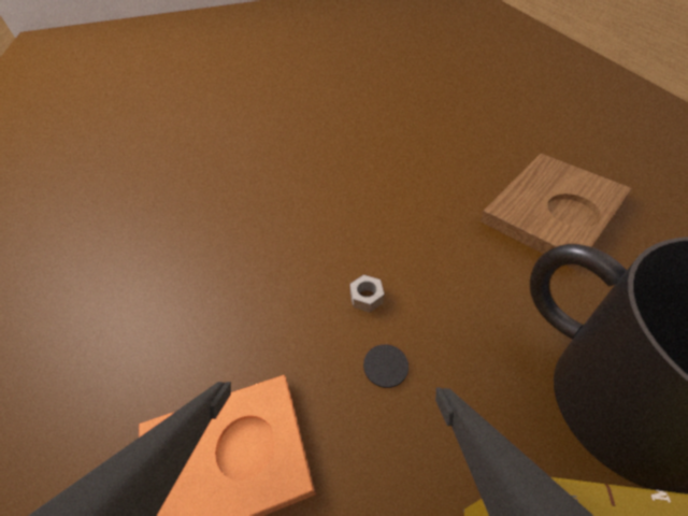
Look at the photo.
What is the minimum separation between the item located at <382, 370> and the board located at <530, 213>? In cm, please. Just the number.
12

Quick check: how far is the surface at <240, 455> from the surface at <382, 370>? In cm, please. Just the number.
8

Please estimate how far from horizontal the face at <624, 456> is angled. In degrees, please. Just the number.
87

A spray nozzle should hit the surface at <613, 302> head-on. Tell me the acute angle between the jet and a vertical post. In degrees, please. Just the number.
89

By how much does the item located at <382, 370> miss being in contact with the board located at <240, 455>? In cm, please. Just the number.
4

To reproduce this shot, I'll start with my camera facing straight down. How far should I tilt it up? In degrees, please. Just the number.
40

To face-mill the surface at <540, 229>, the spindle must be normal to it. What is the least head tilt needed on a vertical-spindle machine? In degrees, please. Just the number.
0

